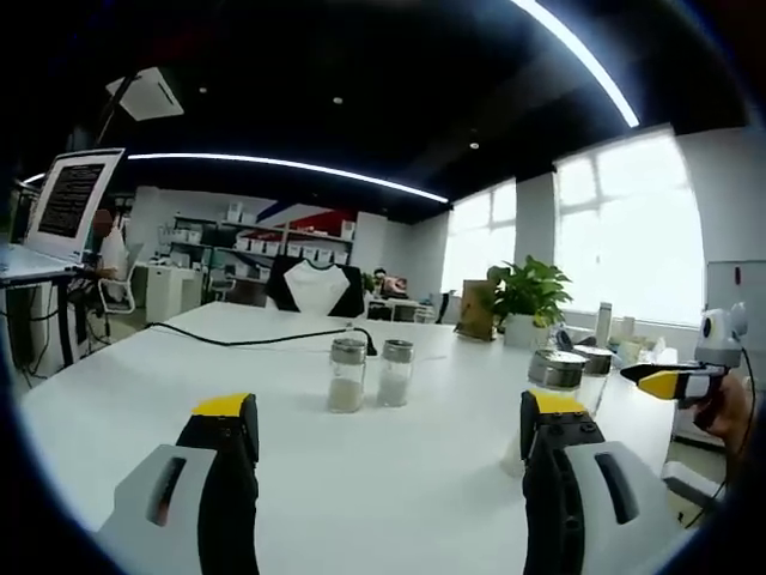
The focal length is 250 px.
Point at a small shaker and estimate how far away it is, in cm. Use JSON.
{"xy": [397, 352], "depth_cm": 33.1}
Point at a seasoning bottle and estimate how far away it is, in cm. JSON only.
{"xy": [347, 352], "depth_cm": 29.3}
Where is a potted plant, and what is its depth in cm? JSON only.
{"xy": [530, 292], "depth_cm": 84.5}
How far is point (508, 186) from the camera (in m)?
3.19
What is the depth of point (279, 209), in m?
4.73
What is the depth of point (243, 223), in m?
4.33
